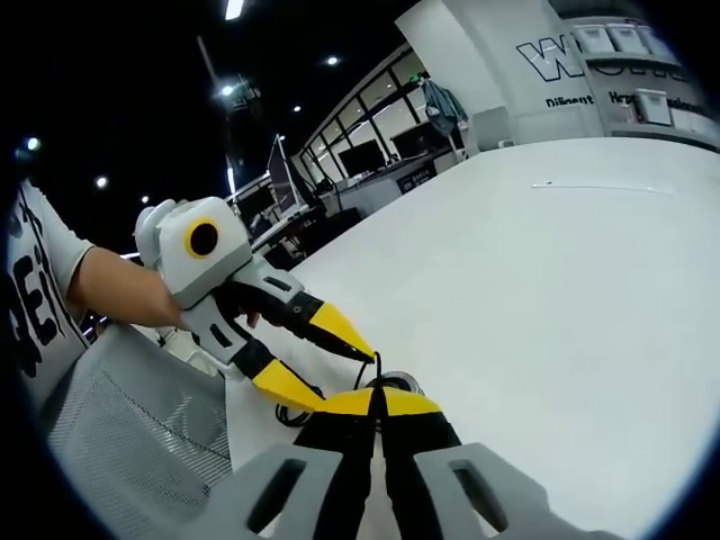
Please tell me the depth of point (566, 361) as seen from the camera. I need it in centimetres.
Close to 10.1 centimetres.
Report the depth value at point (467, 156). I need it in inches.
It's 78.2 inches away.
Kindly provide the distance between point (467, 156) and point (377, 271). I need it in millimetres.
approx 2217 millimetres
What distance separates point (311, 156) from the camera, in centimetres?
Its depth is about 475.8 centimetres.
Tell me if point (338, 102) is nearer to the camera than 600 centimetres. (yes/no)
yes
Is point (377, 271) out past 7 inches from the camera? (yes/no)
yes
